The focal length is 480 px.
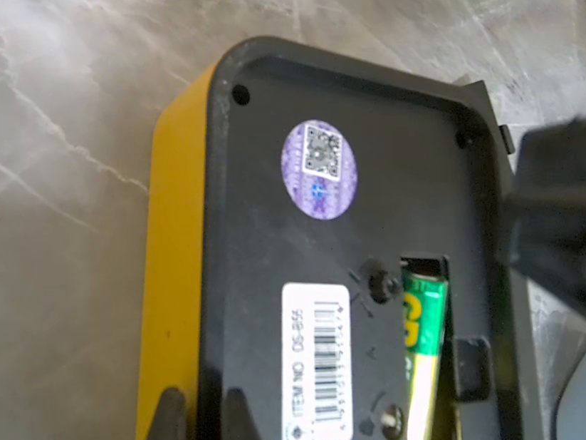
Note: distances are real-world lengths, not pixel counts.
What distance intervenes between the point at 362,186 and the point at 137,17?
0.080m

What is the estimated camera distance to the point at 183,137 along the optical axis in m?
0.109

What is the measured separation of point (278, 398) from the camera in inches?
4.37

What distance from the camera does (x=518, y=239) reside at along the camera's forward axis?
102mm

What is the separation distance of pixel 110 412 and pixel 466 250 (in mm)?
107

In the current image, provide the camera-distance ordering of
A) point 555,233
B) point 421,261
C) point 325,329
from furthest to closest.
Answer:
point 421,261 > point 325,329 > point 555,233

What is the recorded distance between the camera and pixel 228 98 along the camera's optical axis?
104mm

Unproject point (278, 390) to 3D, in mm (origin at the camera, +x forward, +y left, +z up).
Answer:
(111, 4, -34)

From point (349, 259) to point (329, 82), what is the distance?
0.043 metres

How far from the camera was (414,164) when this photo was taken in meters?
0.144

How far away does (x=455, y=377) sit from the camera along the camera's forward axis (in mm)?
146

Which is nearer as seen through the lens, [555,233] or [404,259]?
[555,233]

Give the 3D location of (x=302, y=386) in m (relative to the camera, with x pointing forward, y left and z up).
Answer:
(0.115, -0.001, -0.034)

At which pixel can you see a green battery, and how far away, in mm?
[422, 348], 139 mm

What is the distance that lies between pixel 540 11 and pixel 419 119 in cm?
19.7

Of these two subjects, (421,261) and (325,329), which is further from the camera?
(421,261)

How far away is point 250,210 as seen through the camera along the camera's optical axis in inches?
4.34

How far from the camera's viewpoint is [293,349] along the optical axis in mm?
114
